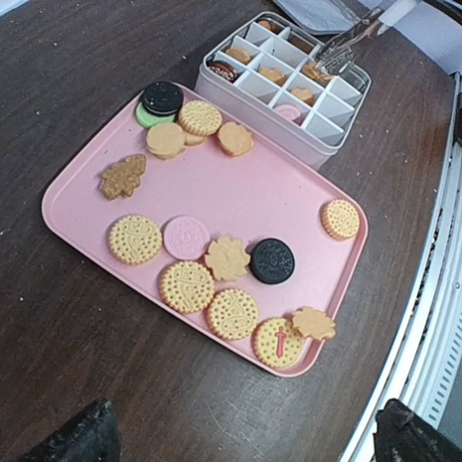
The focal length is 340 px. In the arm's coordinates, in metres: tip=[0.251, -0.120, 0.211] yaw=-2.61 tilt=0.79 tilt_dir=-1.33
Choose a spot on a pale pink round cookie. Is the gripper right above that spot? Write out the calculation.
Pale pink round cookie: at (186, 237)
Spot straight below the gripper: (183, 379)
Gap right in the picture ≈ -0.004 m
Gap up in the picture ≈ 0.130 m
Picture right, in the arm's axes = (cos(yaw), sin(yaw)) = (cos(-2.61), sin(-2.61)) = (-0.862, -0.507)
Picture up, in the arm's axes = (-sin(yaw), cos(yaw)) = (0.507, -0.862)
Move = gap right * picture right + gap up * picture up = -0.004 * (-0.862, -0.507) + 0.130 * (0.507, -0.862) = (0.069, -0.110) m
Goal = tip + move = (0.251, -0.120) + (0.069, -0.110) = (0.320, -0.230) m
Length of the move = sqrt(0.069^2 + (-0.110)^2) = 0.130 m
Lined up (within 0.02 m)? 0.130 >= 0.02, so no
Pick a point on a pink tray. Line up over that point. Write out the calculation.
Pink tray: at (256, 196)
Spot straight below the gripper: (183, 379)
Gap right in the picture ≈ 0.068 m
Gap up in the picture ≈ 0.186 m
Picture right, in the arm's axes = (cos(yaw), sin(yaw)) = (cos(-2.61), sin(-2.61)) = (-0.862, -0.507)
Picture up, in the arm's axes = (-sin(yaw), cos(yaw)) = (0.507, -0.862)
Move = gap right * picture right + gap up * picture up = 0.068 * (-0.862, -0.507) + 0.186 * (0.507, -0.862) = (0.036, -0.195) m
Goal = tip + move = (0.251, -0.120) + (0.036, -0.195) = (0.287, -0.315) m
Length of the move = sqrt(0.036^2 + (-0.195)^2) = 0.198 m
Lined up before moving (within 0.02 m)? 0.198 >= 0.02, so no
